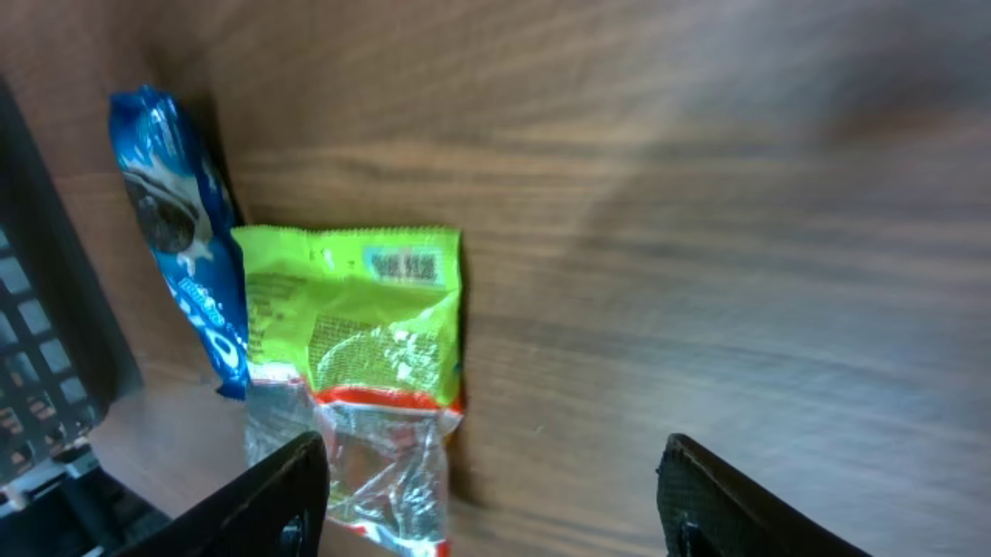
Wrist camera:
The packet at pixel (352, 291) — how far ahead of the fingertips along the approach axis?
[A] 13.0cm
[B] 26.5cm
[A]
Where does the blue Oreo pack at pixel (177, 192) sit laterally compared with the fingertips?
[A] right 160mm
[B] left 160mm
[B]
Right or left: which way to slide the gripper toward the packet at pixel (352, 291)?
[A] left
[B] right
[A]
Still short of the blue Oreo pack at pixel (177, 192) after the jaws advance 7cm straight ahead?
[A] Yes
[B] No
[A]
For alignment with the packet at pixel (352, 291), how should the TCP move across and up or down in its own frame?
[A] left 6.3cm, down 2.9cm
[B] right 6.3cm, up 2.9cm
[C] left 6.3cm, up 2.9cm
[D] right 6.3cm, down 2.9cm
[A]
